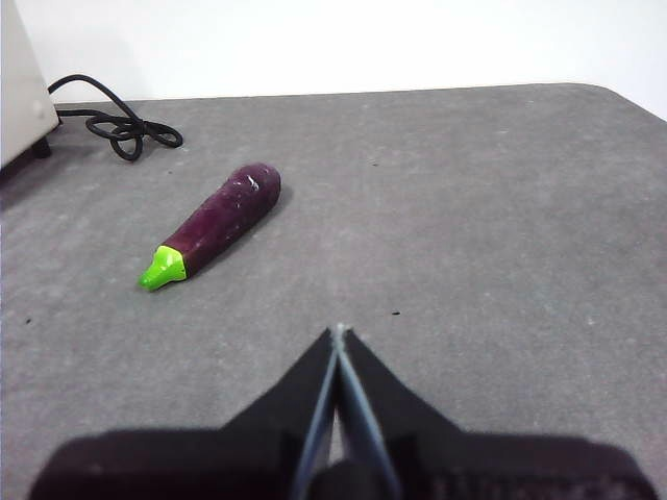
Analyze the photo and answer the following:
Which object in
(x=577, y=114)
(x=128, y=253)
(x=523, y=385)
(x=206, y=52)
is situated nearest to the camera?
(x=523, y=385)

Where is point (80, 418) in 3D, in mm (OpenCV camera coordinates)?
(-138, 90, 250)

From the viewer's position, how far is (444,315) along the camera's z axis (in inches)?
12.15

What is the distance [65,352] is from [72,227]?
0.166 meters

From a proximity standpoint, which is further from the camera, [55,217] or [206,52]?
[206,52]

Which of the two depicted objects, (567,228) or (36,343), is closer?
(36,343)

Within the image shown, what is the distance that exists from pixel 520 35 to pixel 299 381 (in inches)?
29.61

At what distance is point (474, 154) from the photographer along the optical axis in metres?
0.526

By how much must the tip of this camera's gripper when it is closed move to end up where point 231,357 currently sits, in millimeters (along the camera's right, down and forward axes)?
(-66, 40, 149)

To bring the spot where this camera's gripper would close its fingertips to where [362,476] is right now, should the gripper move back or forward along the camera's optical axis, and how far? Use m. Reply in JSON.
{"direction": "back", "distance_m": 0.046}

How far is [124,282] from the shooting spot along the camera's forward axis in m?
0.348

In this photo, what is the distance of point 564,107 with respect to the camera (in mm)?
655

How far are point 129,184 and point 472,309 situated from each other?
36.8 cm

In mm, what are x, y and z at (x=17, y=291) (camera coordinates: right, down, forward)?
(-236, 31, 343)

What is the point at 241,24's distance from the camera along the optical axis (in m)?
0.692

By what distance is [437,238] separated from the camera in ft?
1.268

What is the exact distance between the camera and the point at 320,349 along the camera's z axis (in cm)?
11.2

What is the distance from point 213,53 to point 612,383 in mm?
682

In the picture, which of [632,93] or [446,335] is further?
[632,93]

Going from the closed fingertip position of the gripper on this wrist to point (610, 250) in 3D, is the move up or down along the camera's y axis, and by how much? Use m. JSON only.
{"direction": "up", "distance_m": 0.024}

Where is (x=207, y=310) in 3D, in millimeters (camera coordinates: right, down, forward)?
(-91, 43, 319)

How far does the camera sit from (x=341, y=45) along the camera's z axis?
712mm

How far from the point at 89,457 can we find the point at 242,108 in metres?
0.692

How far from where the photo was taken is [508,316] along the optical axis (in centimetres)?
30.7

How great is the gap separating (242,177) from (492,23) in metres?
0.504

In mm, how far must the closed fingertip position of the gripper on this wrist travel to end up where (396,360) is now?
153

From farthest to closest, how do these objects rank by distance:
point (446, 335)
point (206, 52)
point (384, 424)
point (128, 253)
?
point (206, 52) > point (128, 253) > point (446, 335) > point (384, 424)
